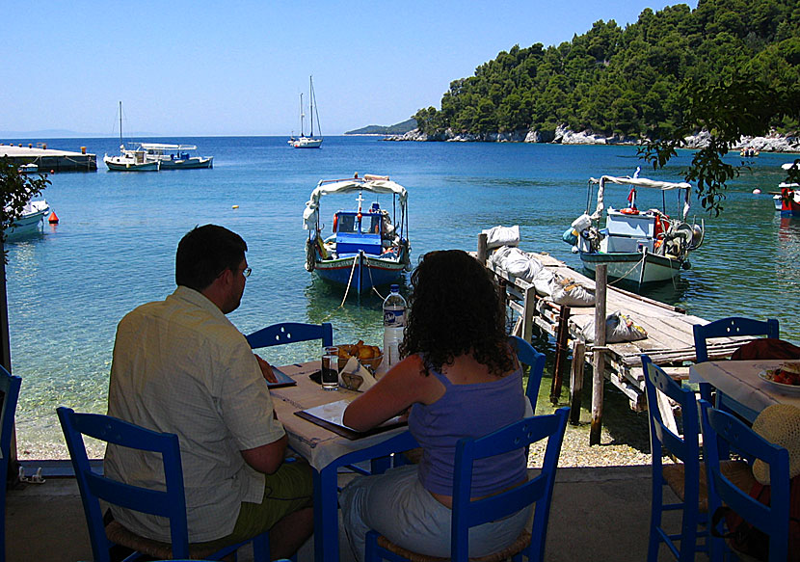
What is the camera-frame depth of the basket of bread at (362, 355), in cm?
277.5
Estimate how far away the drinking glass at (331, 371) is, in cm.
260.5
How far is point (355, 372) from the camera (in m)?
2.564
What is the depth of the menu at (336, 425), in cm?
222.9
